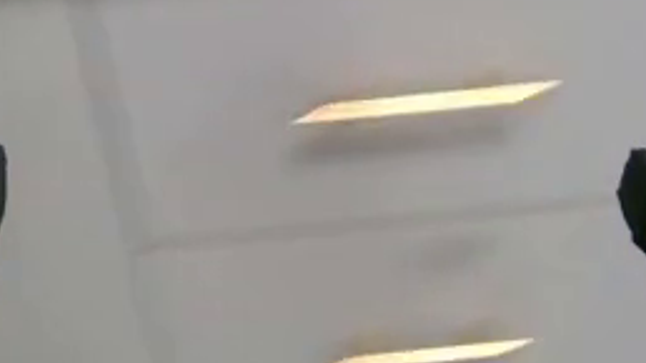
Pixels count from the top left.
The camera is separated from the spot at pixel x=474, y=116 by 21.7 in.
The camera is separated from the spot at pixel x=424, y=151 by 22.1 in.
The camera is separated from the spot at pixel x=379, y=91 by 20.9 in.
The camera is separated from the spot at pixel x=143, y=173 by 21.4 in.
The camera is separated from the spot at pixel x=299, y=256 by 23.6 in.
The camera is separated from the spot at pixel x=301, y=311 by 24.9 in.
